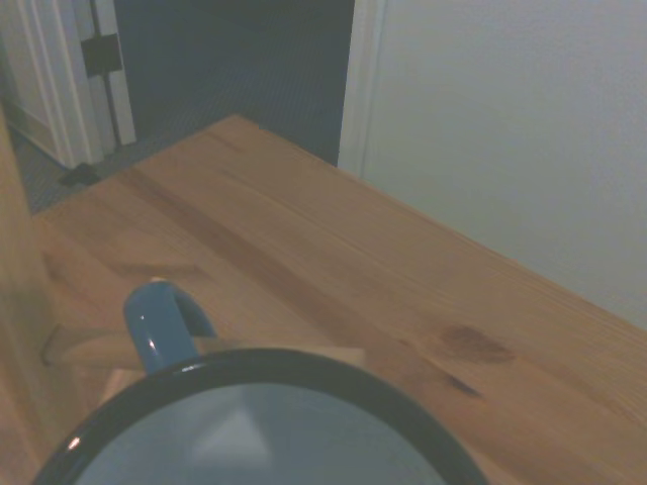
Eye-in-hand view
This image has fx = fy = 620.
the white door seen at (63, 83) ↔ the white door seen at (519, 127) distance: 130 cm.
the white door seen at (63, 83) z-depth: 164 cm.
